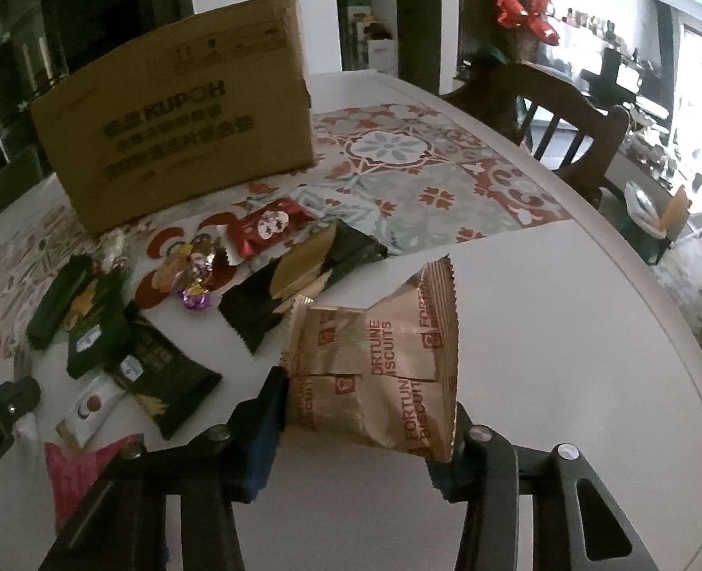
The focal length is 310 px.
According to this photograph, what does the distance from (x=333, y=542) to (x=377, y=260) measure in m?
0.142

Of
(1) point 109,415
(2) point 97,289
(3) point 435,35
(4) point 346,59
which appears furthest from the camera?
(4) point 346,59

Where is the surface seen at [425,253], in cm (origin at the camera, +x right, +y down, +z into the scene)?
(4.4, -1.9, 17.8)

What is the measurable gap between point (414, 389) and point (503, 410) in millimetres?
66

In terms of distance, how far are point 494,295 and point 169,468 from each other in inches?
6.39

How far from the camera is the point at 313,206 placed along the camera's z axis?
216 mm

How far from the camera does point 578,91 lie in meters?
0.306

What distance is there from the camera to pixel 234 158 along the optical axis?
0.736ft

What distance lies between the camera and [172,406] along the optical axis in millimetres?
111

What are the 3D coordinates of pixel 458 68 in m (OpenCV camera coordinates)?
(0.845, -1.711, 1.909)

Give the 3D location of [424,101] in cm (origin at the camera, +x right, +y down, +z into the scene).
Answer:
(10.5, -26.1, 37.8)

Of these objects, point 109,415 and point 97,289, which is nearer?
point 109,415

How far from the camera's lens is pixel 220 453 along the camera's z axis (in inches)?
2.62

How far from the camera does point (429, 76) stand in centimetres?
236.1

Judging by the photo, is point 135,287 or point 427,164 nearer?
point 135,287

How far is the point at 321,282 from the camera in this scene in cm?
15.3

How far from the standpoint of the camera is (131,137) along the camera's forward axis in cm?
17.5

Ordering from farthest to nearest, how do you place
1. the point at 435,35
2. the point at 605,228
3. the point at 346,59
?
the point at 346,59 → the point at 435,35 → the point at 605,228

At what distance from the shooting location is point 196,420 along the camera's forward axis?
4.62 inches

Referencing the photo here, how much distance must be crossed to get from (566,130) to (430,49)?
1.442 metres

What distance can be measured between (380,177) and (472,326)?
5.74 inches

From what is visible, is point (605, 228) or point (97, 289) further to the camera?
point (605, 228)

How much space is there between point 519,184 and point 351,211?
0.150 meters
